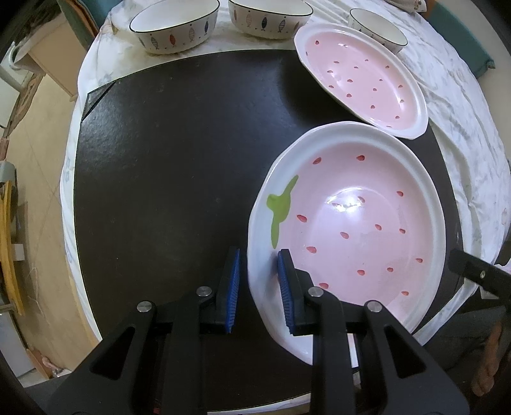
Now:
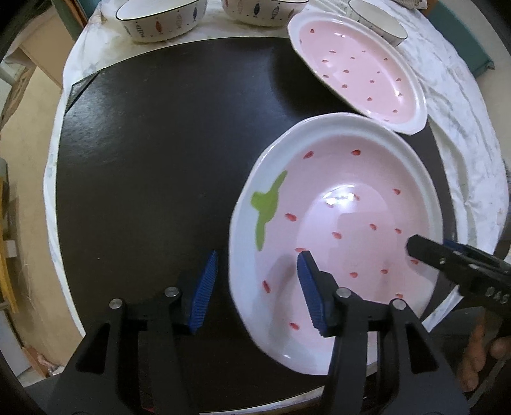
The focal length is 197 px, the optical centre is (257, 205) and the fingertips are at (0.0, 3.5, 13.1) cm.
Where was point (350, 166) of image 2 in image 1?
[356, 170]
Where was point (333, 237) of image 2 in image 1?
[341, 237]
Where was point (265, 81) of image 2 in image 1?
[274, 92]
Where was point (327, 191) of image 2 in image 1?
[334, 193]
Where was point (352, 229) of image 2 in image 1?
[358, 229]
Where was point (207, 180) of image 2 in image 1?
[223, 185]
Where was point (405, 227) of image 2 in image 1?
[409, 228]
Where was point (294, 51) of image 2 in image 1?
[300, 62]
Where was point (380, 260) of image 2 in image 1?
[386, 259]
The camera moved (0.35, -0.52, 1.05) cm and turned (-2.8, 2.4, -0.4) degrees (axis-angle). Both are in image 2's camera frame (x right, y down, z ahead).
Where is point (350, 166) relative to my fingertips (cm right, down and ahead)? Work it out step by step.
Match in image 1: (356, 170)
Lens distortion: too large to triangulate
Depth by eye ≈ 13.8 cm
Right of the camera ≈ 7.2 cm
Down from the camera ≈ -3.0 cm
Offset = (right, down, depth) - fingertips = (7.2, -3.0, 13.8) - (0.0, 3.5, 13.1) = (7.2, -6.5, 0.7) cm
Between the fingers? no
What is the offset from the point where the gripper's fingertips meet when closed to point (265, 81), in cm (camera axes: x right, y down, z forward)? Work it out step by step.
Match in image 1: (274, 92)
Lens distortion: too large to triangulate
Depth by eye ≈ 15.4 cm
Right of the camera ≈ 0.8 cm
Down from the camera ≈ -11.2 cm
Offset = (right, down, depth) - fingertips = (0.8, -11.2, 15.4) - (0.0, 3.5, 13.1) = (0.8, -14.7, 2.3) cm
Between the fingers? no
